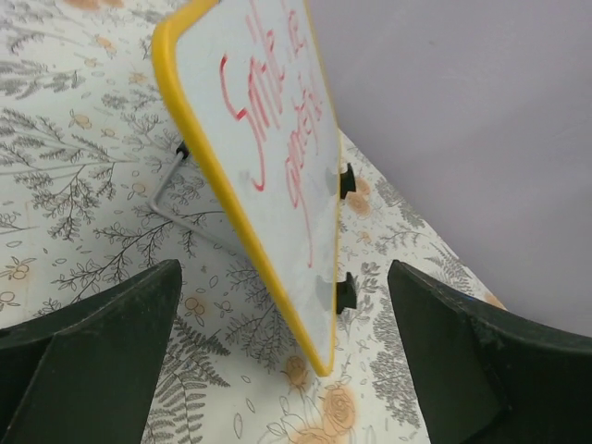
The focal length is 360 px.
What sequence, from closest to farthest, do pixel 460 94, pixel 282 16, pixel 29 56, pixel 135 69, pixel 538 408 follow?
pixel 538 408 → pixel 282 16 → pixel 29 56 → pixel 135 69 → pixel 460 94

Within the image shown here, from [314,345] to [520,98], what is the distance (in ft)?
1.377

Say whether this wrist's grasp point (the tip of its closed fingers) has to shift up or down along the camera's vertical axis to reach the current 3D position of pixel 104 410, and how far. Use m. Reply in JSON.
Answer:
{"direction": "down", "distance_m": 0.029}

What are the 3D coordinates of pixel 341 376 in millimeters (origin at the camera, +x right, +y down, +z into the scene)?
(39, 110, 264)

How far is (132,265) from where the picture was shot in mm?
223

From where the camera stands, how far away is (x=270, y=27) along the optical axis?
0.216 metres

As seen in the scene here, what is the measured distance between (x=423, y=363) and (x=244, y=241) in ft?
0.254

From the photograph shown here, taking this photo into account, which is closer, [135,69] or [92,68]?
[92,68]

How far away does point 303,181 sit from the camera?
9.28 inches

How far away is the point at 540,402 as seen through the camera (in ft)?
0.202

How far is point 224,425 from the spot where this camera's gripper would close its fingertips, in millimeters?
109

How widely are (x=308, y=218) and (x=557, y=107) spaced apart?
38.4 cm

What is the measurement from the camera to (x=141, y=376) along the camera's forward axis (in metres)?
0.113

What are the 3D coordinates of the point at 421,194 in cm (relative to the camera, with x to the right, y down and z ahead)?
(19.6, -4.5, 53.5)

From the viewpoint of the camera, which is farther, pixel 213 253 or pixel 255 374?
pixel 213 253

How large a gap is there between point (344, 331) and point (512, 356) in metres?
0.231

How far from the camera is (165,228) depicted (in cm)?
25.3

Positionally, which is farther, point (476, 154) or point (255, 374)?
point (476, 154)

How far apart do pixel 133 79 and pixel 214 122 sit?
0.829 feet

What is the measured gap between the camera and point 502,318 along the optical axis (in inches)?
3.46

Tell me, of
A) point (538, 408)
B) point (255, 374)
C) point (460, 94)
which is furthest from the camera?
point (460, 94)

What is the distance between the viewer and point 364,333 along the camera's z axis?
0.304 m

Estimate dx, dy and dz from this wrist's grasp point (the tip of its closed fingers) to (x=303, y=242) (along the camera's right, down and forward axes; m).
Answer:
(0.010, -0.008, 0.065)

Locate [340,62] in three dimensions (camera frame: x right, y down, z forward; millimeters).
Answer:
(77, -242, 537)

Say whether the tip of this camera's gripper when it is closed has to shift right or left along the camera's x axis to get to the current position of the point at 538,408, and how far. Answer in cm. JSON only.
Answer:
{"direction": "right", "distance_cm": 4.5}

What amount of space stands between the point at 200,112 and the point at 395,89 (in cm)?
45.8

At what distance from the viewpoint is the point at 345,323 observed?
0.298m
